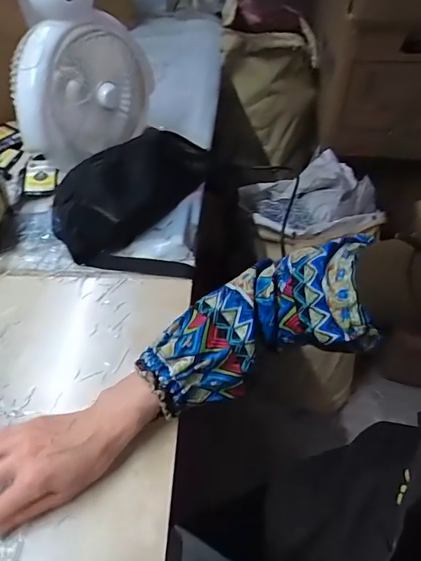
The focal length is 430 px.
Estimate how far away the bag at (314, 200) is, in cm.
96.4
